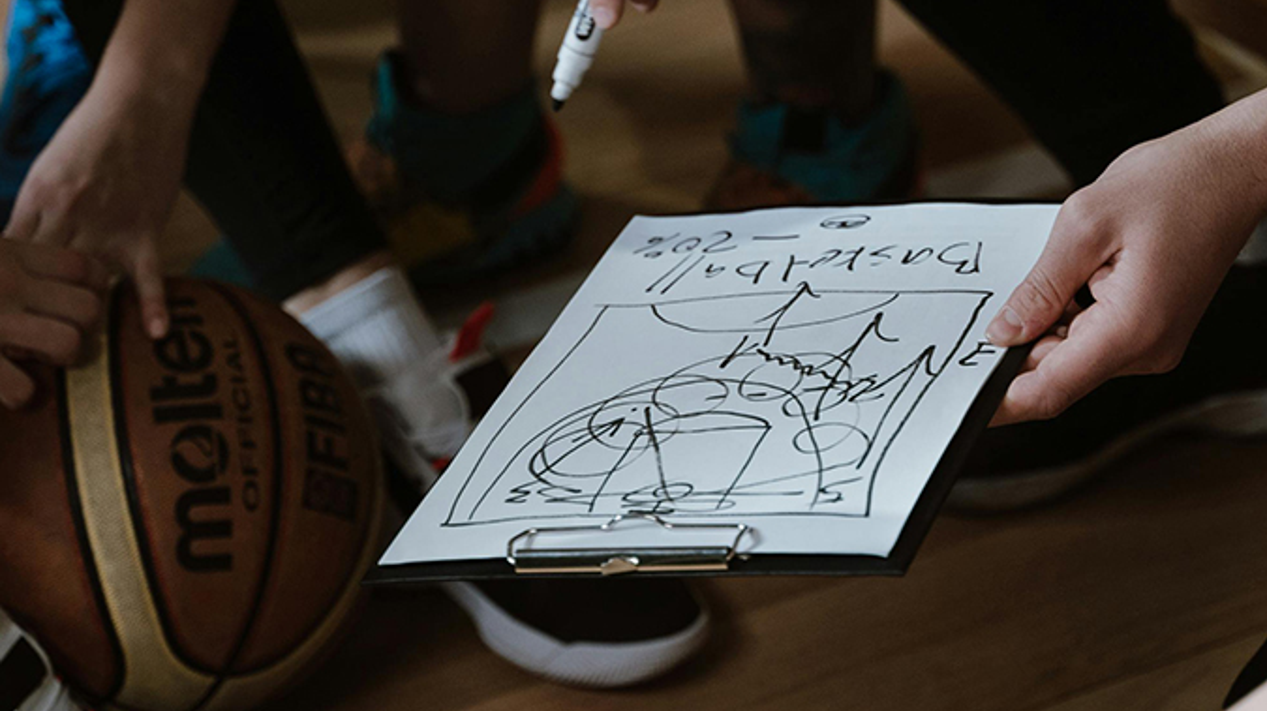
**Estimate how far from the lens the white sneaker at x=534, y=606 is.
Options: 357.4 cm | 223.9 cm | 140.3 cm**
140.3 cm

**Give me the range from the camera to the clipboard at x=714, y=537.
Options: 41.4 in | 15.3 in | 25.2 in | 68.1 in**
41.4 in

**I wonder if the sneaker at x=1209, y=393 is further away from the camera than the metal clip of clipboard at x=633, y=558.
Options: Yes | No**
Yes

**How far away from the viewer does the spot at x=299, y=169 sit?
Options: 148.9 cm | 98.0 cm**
148.9 cm

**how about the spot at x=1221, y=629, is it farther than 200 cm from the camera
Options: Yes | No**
No

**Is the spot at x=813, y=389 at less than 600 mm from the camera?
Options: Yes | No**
No

